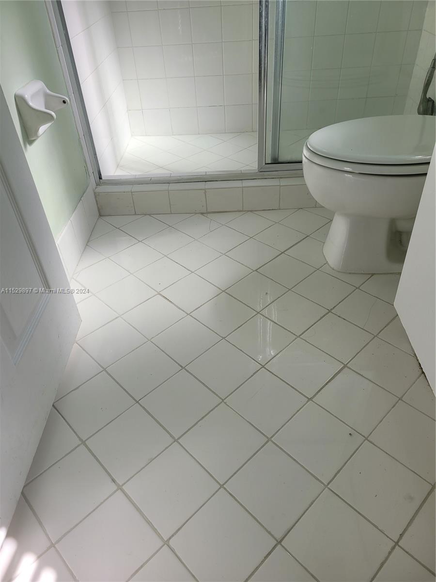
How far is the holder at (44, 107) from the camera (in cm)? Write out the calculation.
Edges: (67, 97), (28, 141)
True span ≈ 17.0 cm
Span in the image = √((67 - 28)² + (141 - 97)²) = 59 px
Focal length ≈ 440 px
Depth = focal length · true span / span in the image = 440 · 17.0 / 59 = 126.8 cm
